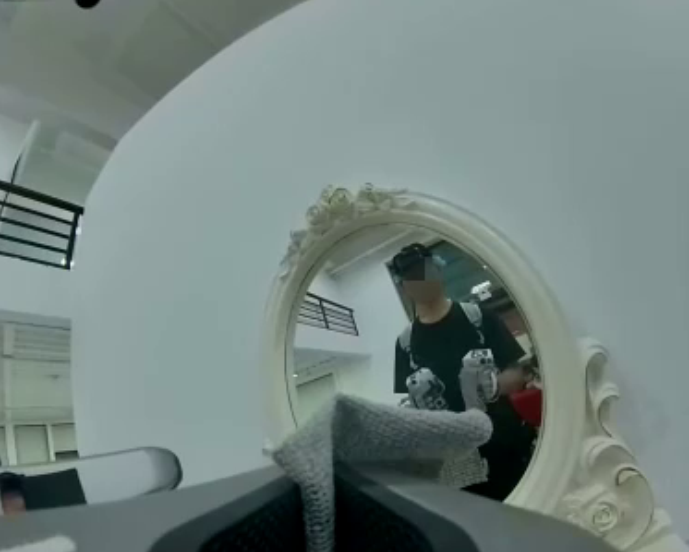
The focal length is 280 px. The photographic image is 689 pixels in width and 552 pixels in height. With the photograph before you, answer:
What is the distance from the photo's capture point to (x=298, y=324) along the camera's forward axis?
0.602 meters

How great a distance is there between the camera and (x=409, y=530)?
5.3cm

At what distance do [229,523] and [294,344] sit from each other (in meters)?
0.556

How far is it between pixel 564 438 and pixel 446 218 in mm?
365

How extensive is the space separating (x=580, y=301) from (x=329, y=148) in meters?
0.561

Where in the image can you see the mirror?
(442,377)

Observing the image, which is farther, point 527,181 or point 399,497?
point 527,181

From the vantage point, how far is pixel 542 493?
27.1cm

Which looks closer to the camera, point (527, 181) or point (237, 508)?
point (237, 508)

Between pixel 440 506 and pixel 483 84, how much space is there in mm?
688

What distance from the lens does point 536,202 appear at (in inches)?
15.61

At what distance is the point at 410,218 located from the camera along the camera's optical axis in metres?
0.489

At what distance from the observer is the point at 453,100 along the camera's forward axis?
0.521m

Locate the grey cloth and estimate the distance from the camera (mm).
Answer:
(326,534), 73 mm

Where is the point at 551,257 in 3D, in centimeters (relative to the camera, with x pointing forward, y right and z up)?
(36.2, 29.7, 3.6)

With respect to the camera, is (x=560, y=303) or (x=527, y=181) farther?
(x=527, y=181)

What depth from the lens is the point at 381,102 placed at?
0.602 meters

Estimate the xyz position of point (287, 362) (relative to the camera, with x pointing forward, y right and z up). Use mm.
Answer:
(554, -119, -180)

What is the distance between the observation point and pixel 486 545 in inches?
1.66
